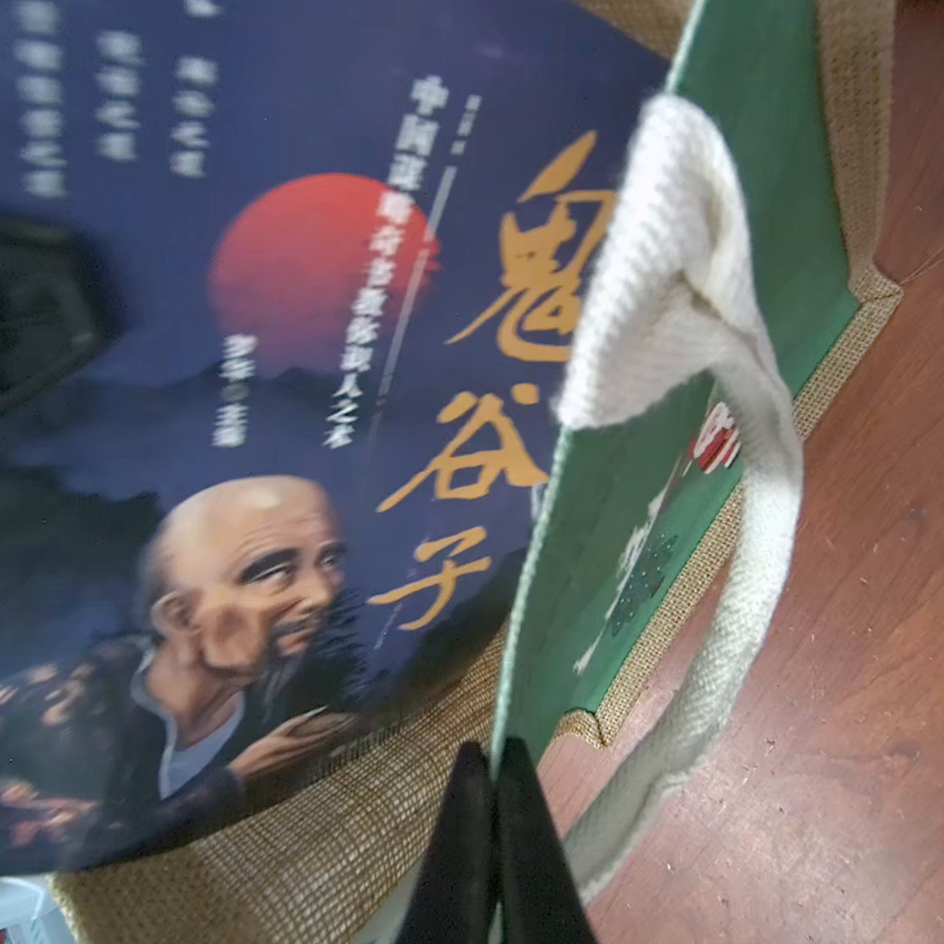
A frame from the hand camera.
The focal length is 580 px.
So is the navy book near <208, 561> left of the fingers, or right of them? Tell me briefly.
The navy book near <208, 561>? left.
How far is the navy book near <208, 561> beyond where the jaws currently end, along the gripper axis? Use millimetres. Tell me briefly.
46 mm along the approach axis.
The navy book near <208, 561> relative to the end effector axis, up/down, as seen from the wrist camera? Use millimetres. Tell me briefly.
Go 7 mm up.
